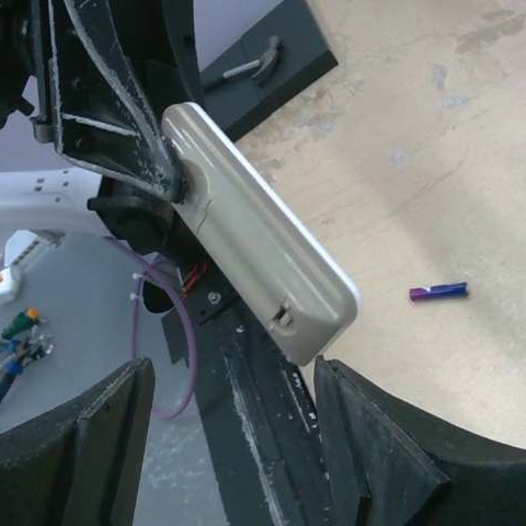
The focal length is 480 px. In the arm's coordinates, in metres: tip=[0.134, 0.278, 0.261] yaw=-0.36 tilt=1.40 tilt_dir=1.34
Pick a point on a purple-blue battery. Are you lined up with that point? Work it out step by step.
Purple-blue battery: pixel (455, 289)
Going straight down, the gripper lands at: (466, 457)
Error right in the picture ≈ 0.022 m (as if seen from straight overhead; perspective puts the point's pixel left of the landing spot)
Error up in the picture ≈ 0.116 m
Picture right, in the arm's axes = (cos(yaw), sin(yaw)) = (cos(-0.36), sin(-0.36)) = (0.936, -0.352)
Picture up, in the arm's axes = (-sin(yaw), cos(yaw)) = (0.352, 0.936)
Move = error right × picture right + error up × picture up = 0.022 × (0.936, -0.352) + 0.116 × (0.352, 0.936) = (0.061, 0.101) m
New position = tip + move = (0.134, 0.278) + (0.061, 0.101) = (0.195, 0.379) m
Length of the move = √(0.061² + 0.101²) = 0.118 m
Lined up (within 0.02 m)? 0.118 ≥ 0.02, so no
